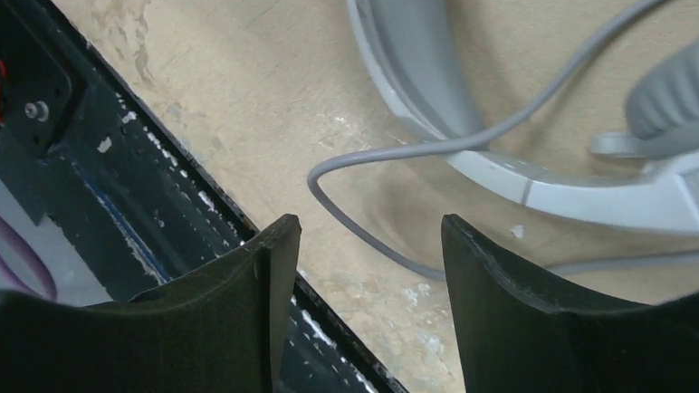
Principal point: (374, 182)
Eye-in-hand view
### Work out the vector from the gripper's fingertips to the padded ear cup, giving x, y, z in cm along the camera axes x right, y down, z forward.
[7.1, -3.2, -6.4]

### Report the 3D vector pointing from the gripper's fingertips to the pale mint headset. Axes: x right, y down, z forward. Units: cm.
[7.2, -1.2, -6.2]

